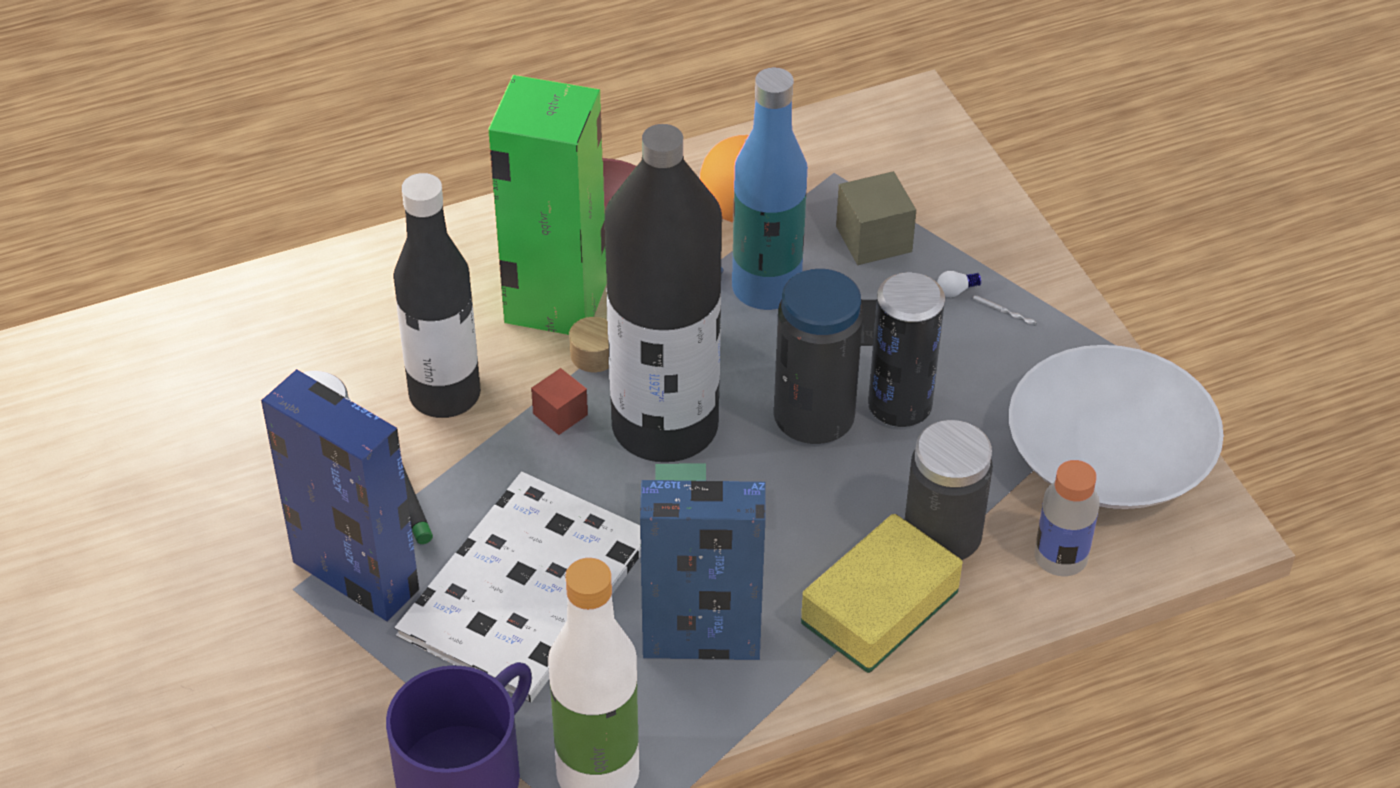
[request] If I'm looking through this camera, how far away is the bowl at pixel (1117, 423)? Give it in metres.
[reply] 1.94
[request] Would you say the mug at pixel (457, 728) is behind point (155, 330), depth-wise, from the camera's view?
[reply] Nope
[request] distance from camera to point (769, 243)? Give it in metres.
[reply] 1.97
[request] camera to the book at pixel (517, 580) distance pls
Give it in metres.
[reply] 1.83
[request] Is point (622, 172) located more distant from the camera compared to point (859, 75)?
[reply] Nope
